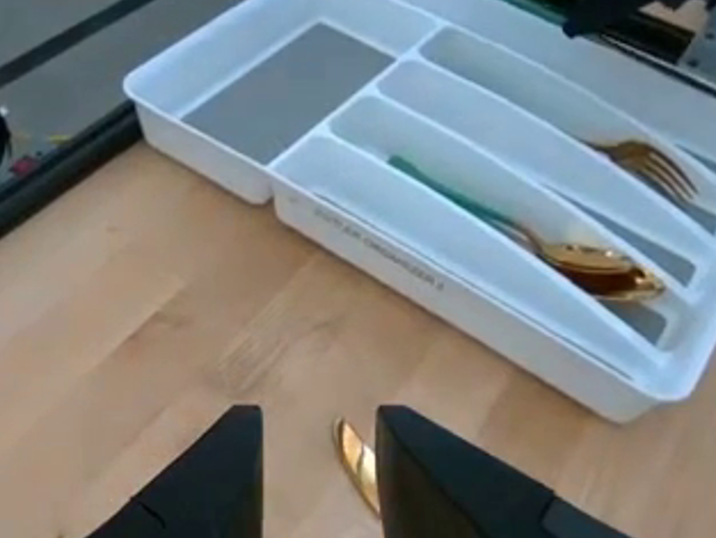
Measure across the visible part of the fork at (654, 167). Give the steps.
Real size ≈ 6.8 cm
Edge pixels: (614, 142), (697, 195)
Apparent size = √((697 − 614)² + (195 − 142)²) = 98 px
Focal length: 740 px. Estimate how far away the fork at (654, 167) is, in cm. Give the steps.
Distance from the camera = focal length × real size / apparent size = 740 × 6.8 / 98 = 51.3 cm
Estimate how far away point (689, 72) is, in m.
0.591
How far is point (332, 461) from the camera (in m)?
0.393
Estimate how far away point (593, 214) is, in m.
0.505
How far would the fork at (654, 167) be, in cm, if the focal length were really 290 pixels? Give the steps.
Distance from the camera = focal length × real size / apparent size = 290 × 6.8 / 98 = 20.1 cm
